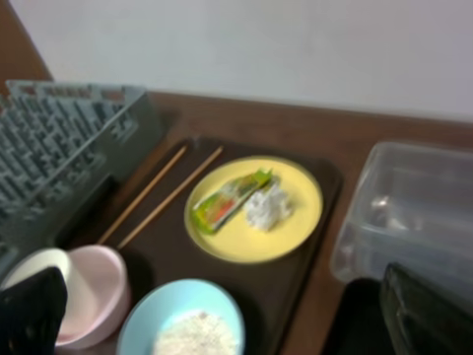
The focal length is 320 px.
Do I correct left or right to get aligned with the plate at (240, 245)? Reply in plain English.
Horizontally, the plate at (240, 245) is offset from the gripper to the right.
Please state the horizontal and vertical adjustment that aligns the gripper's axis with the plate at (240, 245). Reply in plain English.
To center the plate at (240, 245) on the tool axis, the gripper moves 29mm right and 180mm down.
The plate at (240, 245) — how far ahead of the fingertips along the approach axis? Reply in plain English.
Along the gripper's pointing direction, the plate at (240, 245) lies ahead of the fingertips by 266mm.
